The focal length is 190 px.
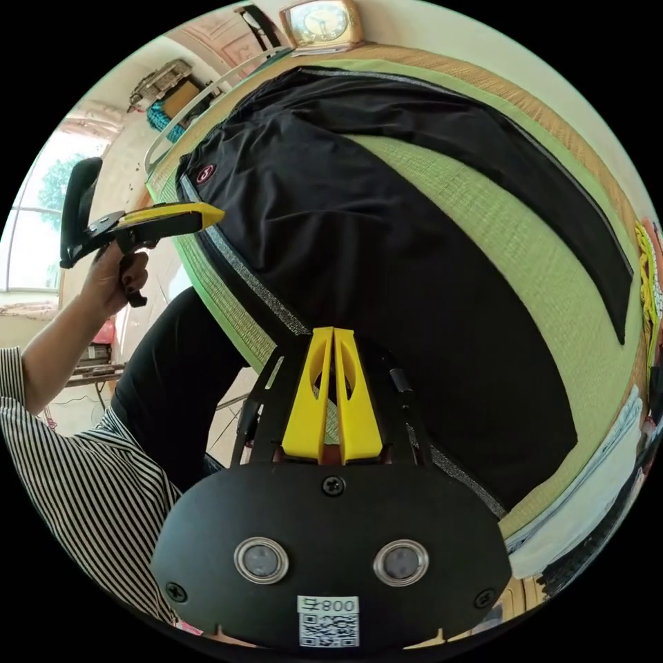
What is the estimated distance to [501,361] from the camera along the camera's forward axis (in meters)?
0.104

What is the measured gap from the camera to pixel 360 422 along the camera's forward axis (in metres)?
0.067

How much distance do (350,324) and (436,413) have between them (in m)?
0.086

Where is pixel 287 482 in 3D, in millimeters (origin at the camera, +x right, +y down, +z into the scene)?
(-13, 40, 44)

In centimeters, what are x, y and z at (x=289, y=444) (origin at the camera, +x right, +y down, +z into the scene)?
(-1.5, 3.7, 5.9)

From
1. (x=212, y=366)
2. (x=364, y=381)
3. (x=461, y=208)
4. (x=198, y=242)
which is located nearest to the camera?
(x=364, y=381)

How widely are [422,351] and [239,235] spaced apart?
183 mm

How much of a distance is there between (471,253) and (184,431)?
35.5 cm

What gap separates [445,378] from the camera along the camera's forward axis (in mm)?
115

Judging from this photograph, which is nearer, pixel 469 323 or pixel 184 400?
pixel 469 323

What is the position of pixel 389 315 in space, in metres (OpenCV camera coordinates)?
(0.039, -0.014, 0.127)

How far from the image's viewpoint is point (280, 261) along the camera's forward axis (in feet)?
0.474

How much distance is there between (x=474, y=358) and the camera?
11.0cm

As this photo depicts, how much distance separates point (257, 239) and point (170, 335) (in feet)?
0.489

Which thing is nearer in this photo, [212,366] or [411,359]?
[411,359]

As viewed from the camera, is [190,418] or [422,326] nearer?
[422,326]

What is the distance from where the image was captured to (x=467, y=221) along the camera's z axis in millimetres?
114

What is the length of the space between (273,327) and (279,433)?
0.093m

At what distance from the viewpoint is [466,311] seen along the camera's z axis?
0.113 meters

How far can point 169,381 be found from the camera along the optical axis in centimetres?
17.3

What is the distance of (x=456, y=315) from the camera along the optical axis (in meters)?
0.115

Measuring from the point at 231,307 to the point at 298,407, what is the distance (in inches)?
4.55

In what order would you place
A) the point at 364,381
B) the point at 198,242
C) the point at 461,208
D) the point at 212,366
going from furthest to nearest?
the point at 212,366, the point at 198,242, the point at 461,208, the point at 364,381
